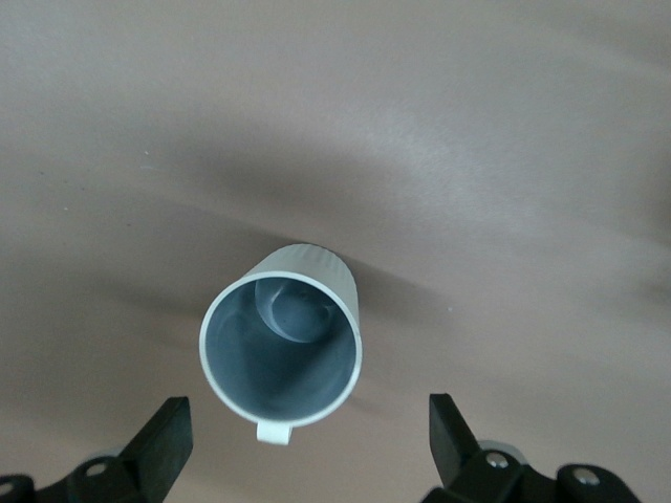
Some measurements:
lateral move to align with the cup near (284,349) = left: 24 millimeters
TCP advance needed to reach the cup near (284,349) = 110 millimeters
